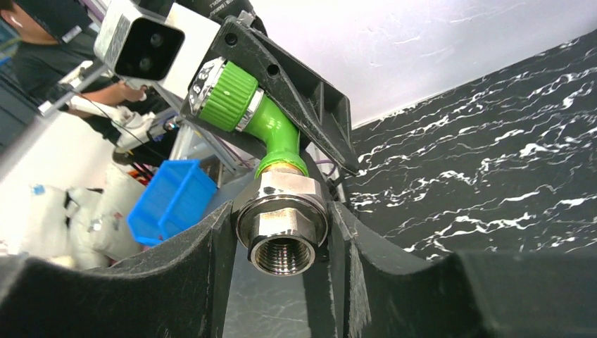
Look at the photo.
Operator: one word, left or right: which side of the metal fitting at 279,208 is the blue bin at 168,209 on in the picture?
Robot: Left.
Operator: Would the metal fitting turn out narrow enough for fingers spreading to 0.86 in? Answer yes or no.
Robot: No.
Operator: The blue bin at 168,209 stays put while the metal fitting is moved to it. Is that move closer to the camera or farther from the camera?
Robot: Farther.
